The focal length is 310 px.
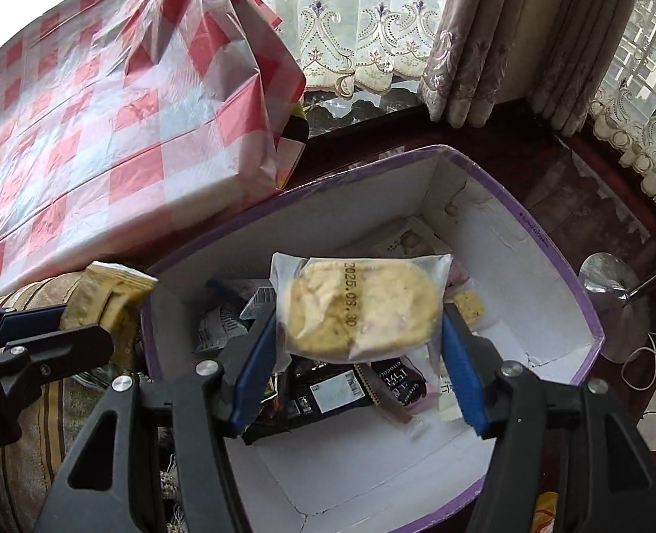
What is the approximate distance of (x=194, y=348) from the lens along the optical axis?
0.262 m

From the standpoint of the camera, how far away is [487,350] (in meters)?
0.085

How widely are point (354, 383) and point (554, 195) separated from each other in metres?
1.350

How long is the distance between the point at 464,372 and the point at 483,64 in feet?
3.488

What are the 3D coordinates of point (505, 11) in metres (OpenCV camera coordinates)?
(0.518, -0.753, 0.574)

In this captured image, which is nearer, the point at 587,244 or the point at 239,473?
the point at 239,473

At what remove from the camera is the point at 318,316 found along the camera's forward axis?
4.40 inches

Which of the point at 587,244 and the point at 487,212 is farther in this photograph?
the point at 587,244

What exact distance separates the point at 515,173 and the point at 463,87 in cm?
49.5

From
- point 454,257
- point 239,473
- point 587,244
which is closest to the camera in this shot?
point 239,473

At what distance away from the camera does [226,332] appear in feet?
0.846

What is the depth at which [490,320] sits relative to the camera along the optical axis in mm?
301

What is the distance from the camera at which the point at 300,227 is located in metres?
0.279

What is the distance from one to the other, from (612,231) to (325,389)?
5.063ft

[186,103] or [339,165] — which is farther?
[339,165]

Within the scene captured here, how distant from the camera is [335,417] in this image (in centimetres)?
26.5

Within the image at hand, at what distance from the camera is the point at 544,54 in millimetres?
875

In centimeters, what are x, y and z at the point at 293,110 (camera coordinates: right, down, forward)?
(-6.6, -26.7, 48.7)

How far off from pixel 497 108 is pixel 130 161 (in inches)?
57.75

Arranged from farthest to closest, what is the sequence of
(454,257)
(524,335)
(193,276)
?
(454,257)
(524,335)
(193,276)

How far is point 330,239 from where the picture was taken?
0.318 meters

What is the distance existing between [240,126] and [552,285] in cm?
30.1

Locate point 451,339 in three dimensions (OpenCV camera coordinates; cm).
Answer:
(4.1, 2.6, 9.6)
